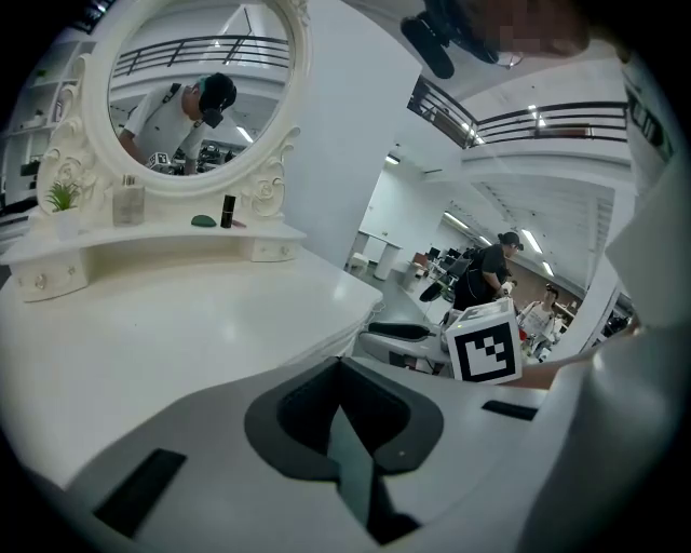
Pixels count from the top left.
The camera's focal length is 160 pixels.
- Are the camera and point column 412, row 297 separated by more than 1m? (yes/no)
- yes
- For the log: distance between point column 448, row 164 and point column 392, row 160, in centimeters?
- Close to 98.2cm.
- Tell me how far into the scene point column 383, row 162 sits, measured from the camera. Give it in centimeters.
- It's roughly 72.7cm from the lens.
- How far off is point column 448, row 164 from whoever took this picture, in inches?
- Roughly 85.4in.
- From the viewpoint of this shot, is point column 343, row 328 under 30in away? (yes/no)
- yes
